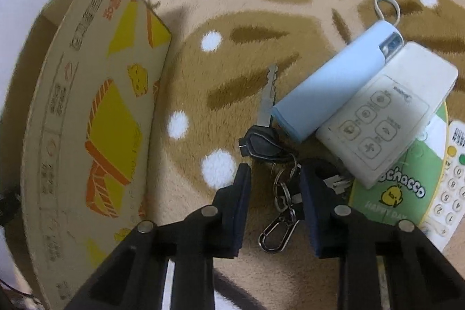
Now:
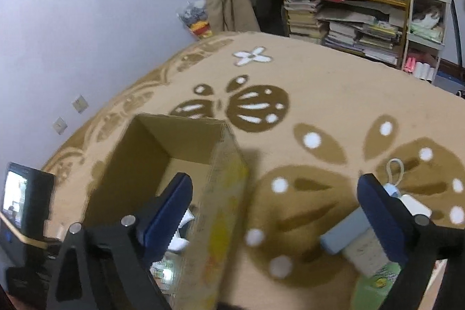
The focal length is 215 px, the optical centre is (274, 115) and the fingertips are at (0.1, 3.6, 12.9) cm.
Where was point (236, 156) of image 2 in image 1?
[138, 7]
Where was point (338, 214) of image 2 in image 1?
[302, 71]
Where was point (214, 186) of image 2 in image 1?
[81, 39]
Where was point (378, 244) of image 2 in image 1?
[381, 118]
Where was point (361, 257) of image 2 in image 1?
[353, 144]
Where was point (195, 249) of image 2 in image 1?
[46, 145]
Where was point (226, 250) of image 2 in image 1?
[142, 156]
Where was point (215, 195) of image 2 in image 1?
[86, 54]
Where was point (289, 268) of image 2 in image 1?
[230, 168]
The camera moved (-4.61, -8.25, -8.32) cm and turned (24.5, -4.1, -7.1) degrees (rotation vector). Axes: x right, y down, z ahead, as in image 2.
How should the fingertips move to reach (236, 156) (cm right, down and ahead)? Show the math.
Same point in image 1: (138, 7)
Lens distortion: too large to triangulate
Depth by eye: about 24.1 cm
Right of the camera = (x - centre x) * depth / focal length = (236 - 274) * 24.1 / 215 = -4.3 cm
Down from the camera = (y - centre y) * depth / focal length = (156 - 115) * 24.1 / 215 = 4.6 cm
From the fingertips = (right, down, depth) - fingertips = (-4.3, 4.6, 24.1) - (0.1, 3.6, 12.9) = (-4.4, 1.0, 11.2) cm
Between the fingers? no
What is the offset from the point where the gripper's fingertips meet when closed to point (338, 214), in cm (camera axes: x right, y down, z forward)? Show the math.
Same point in image 1: (302, 71)
Lens distortion: too large to triangulate
Depth by eye: about 23.4 cm
Right of the camera: about 7.8 cm
Down from the camera: about 12.0 cm
From the fingertips = (right, down, depth) - fingertips = (7.8, 12.0, 23.4) - (0.1, 3.6, 12.9) = (7.7, 8.4, 10.5) cm
Between the fingers? no
